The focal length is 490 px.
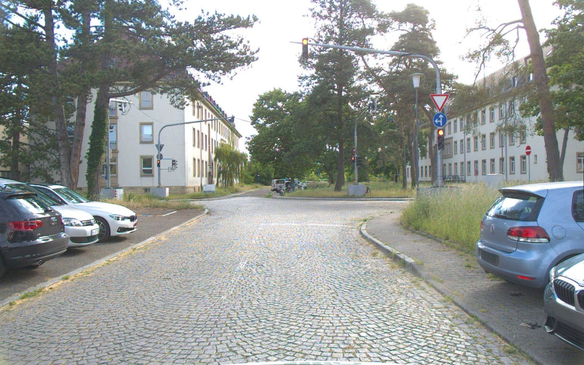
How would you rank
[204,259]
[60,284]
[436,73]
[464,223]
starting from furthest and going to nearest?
[436,73], [464,223], [204,259], [60,284]

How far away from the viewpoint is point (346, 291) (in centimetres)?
690

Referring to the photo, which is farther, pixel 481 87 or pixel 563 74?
pixel 563 74

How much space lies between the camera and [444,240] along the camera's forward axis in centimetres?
1106

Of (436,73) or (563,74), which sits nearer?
(563,74)

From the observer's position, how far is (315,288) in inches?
278

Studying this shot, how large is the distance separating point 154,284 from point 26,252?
2135 mm

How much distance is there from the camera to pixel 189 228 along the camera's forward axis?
17.3 meters

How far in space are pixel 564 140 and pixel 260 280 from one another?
56423mm

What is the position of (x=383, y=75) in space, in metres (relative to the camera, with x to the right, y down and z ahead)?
(7.84, -8.96, 44.27)

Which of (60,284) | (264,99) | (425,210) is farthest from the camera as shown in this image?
(264,99)

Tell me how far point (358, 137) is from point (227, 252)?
36.0 metres

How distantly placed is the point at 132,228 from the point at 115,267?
4402mm

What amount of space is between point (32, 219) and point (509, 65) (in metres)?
24.3

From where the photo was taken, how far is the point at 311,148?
156 feet

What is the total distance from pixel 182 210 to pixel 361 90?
82.1 ft

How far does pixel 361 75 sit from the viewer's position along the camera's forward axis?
45.3 meters

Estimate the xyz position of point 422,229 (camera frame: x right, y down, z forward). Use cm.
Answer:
(339, 128, 1321)

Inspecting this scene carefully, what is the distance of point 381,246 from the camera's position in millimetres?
11437

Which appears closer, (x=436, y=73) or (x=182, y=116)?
(x=436, y=73)

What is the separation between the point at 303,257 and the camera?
10020 mm

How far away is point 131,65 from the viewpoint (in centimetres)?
2512

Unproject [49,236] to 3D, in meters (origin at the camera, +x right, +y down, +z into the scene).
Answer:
(-4.12, 0.91, 8.19)
